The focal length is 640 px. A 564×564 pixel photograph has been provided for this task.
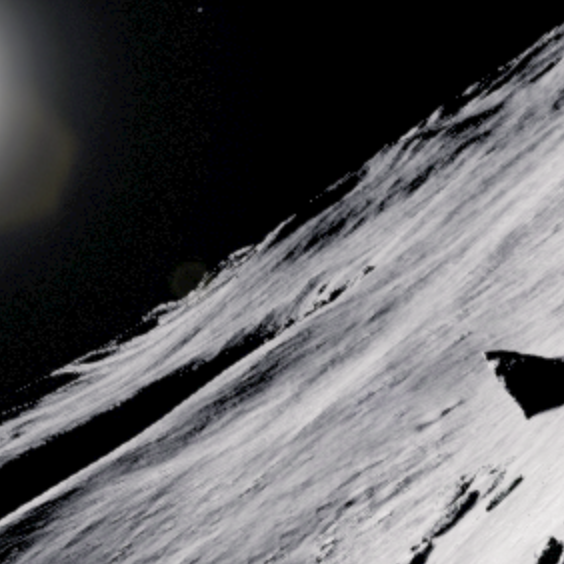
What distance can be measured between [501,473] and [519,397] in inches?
146

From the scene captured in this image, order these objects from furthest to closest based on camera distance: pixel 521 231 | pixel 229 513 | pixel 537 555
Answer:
1. pixel 521 231
2. pixel 229 513
3. pixel 537 555

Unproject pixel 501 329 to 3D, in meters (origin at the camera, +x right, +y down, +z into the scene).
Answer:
(10.63, 2.45, 31.17)

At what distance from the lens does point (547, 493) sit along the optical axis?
1204 cm

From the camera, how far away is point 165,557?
32.7 m

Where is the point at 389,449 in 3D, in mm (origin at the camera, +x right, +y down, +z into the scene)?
(4480, 7118, 26388)

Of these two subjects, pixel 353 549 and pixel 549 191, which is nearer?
pixel 353 549

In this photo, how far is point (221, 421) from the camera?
61847 millimetres

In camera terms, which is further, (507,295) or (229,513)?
(507,295)

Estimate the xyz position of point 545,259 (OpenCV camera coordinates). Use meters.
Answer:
(15.43, -1.14, 38.08)

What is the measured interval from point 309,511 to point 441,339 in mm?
14433

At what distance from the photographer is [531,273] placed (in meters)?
37.2

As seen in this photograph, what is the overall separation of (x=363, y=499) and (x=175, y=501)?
70.7ft

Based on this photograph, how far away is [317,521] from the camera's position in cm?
2462

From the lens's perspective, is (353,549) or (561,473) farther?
(353,549)

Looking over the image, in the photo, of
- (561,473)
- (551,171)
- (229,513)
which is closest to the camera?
(561,473)

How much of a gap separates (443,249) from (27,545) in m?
55.9

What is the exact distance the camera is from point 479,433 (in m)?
21.7

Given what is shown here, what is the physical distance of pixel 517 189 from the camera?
8149 centimetres

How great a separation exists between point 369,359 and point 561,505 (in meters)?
36.9

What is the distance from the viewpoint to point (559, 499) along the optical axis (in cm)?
1117

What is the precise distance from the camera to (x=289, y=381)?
6186 centimetres

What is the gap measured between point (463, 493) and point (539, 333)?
12267mm
